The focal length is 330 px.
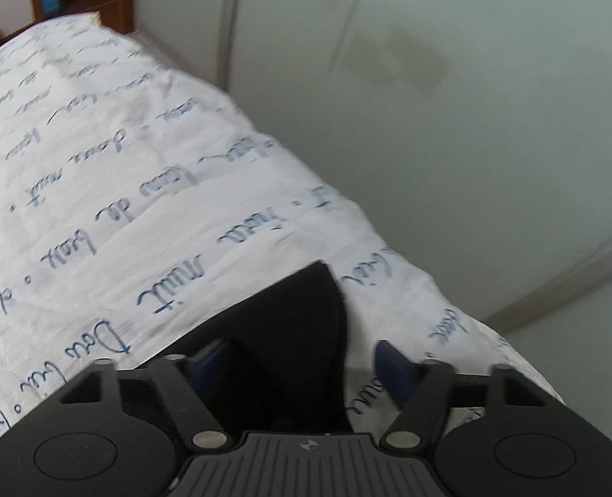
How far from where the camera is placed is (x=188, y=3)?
0.660m

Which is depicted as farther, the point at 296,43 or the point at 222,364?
the point at 296,43

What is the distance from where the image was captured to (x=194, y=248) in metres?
0.192

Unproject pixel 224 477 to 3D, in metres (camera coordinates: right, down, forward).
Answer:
(-0.015, 0.042, 0.048)

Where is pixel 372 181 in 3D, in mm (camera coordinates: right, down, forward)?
(114, -116, 553)

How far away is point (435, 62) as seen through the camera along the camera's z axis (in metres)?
0.353

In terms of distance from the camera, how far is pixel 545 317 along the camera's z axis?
393 millimetres

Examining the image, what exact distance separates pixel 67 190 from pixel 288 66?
0.487 m

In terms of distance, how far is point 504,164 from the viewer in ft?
1.166

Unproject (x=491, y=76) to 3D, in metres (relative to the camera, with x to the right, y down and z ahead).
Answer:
(0.220, -0.210, 0.307)

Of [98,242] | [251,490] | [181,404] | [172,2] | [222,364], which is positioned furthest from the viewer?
[172,2]

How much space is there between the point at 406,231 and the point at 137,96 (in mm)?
458

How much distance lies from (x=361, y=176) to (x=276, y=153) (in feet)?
1.126

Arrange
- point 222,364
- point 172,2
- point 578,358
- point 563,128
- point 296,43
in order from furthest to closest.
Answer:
point 172,2 → point 296,43 → point 578,358 → point 563,128 → point 222,364

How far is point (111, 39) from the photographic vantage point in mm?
284

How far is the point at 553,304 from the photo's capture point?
37.4 centimetres

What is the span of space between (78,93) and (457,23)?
0.421 metres

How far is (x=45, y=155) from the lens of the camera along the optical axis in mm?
196

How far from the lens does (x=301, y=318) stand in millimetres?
159

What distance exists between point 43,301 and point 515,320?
58.3 cm

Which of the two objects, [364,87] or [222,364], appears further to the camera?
[364,87]

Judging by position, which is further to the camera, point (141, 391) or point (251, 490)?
point (141, 391)

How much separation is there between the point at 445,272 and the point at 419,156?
0.201 meters
